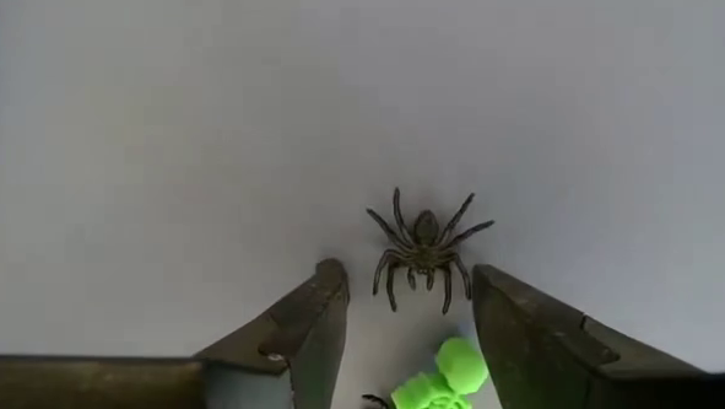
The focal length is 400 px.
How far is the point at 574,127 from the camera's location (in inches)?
3.38

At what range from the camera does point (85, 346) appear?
0.102 metres

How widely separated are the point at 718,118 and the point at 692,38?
0.060ft

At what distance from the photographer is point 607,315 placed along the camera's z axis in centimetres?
9.7

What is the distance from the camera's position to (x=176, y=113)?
87 mm

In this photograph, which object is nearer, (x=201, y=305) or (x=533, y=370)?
(x=533, y=370)

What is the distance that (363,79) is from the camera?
0.084 metres

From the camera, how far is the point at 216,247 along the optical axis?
0.309ft

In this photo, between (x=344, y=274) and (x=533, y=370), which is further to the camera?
(x=344, y=274)

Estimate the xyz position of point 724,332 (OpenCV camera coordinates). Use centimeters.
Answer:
(9.1, 3.2, 9.8)

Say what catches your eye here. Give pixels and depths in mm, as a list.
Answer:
- green trinket [459, 364]: 97 mm
- black spider [425, 245]: 93 mm

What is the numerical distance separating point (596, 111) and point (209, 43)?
0.083 m

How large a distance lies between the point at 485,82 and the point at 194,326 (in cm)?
9.0

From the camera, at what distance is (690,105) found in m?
0.084

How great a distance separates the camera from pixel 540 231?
0.302 feet

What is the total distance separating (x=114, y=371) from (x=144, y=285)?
0.229 feet

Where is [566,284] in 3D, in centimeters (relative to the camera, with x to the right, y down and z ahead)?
(4.9, 1.9, 9.5)
